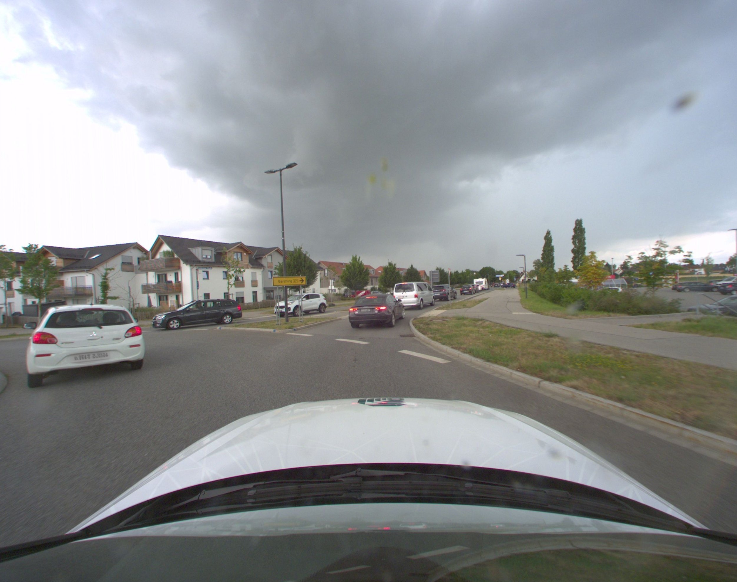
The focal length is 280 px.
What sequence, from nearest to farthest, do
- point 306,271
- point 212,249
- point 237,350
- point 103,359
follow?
point 103,359
point 237,350
point 306,271
point 212,249

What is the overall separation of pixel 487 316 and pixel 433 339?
5.87 metres

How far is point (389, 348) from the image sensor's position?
7.59 m

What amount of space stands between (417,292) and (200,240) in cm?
3635

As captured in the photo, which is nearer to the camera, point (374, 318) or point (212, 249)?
point (374, 318)

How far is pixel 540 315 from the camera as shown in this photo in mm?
12759

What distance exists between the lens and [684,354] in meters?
5.14

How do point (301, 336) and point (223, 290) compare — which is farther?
point (223, 290)

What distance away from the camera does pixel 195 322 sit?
16.1 meters

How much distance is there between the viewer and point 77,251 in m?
41.1

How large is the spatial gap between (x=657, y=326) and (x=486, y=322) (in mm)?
4815

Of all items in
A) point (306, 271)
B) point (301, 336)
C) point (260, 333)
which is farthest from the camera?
point (306, 271)

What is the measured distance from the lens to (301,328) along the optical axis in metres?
12.9

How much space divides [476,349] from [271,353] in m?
5.05

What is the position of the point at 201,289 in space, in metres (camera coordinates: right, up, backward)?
(-21.10, 0.23, -36.87)

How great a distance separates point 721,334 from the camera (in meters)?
6.86

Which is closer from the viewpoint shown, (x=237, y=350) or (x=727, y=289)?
(x=237, y=350)

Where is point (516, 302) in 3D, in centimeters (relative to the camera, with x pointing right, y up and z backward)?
(1153, -91, -2185)

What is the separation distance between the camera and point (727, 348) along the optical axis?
5.55 meters

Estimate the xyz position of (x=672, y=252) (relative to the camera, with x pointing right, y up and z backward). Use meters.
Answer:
(15.89, 1.98, -14.36)

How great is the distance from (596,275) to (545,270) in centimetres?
4387

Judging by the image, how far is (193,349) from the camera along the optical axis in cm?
865

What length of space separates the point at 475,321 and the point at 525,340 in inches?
145
